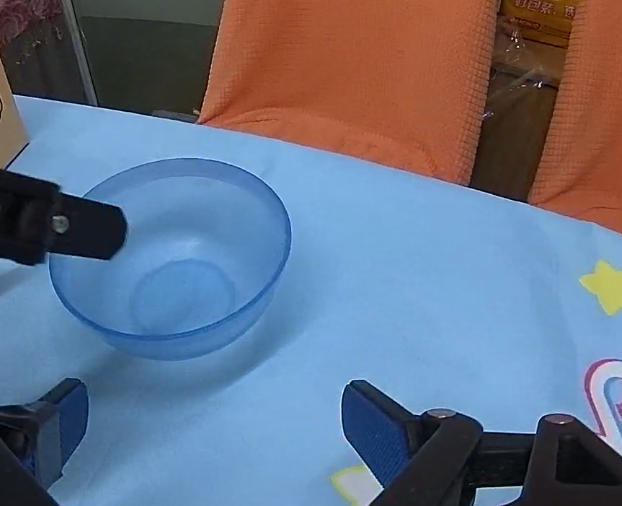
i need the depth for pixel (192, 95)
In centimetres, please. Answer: Close to 155.3 centimetres.
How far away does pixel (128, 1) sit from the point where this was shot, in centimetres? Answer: Its depth is about 136.3 centimetres.
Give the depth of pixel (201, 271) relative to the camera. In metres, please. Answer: About 0.254 metres.
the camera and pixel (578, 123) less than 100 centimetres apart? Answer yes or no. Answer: Yes.
